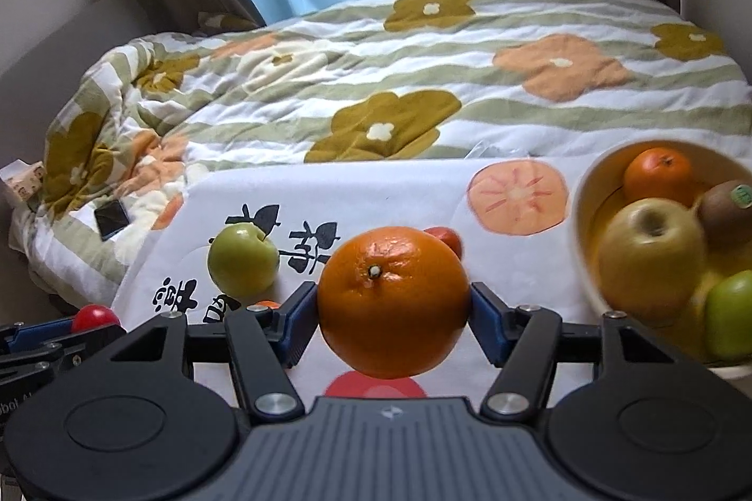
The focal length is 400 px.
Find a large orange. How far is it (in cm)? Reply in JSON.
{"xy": [395, 289], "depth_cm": 11.5}
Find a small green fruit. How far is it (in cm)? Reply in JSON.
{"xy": [242, 256], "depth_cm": 26.6}
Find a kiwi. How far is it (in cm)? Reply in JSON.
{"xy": [718, 215], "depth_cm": 20.4}
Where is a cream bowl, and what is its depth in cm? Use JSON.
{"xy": [713, 167], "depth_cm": 24.2}
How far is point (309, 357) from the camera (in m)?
0.245
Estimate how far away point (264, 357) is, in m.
0.073
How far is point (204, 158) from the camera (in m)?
0.824
